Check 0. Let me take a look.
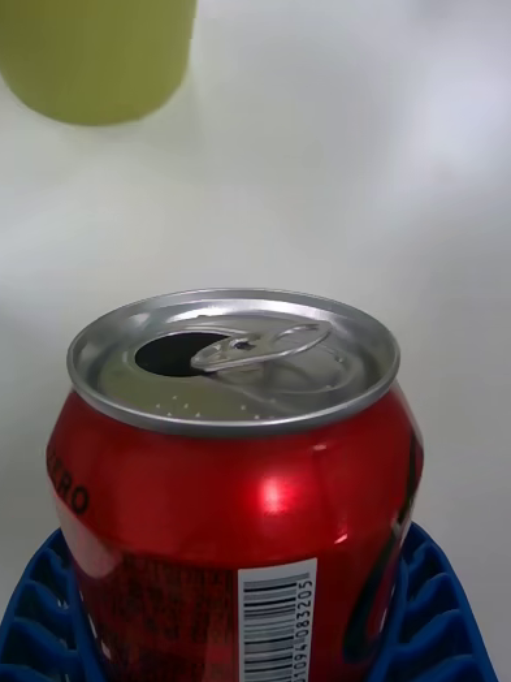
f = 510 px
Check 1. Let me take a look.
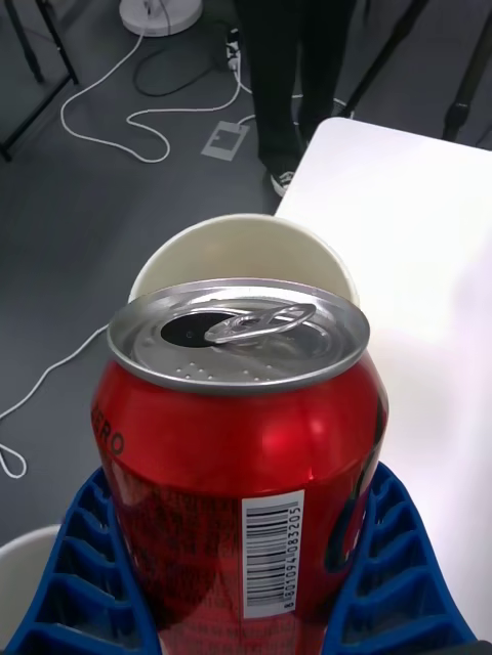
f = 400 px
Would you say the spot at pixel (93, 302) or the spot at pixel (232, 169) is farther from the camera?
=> The spot at pixel (232, 169)
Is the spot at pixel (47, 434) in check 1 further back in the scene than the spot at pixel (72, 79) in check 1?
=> No
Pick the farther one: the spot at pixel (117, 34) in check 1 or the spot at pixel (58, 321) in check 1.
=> The spot at pixel (117, 34) in check 1
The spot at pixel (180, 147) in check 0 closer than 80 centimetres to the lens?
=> Yes
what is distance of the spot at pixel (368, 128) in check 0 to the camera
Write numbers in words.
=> Forty-five centimetres
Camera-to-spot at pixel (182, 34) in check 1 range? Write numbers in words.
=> Two hundred seventeen centimetres
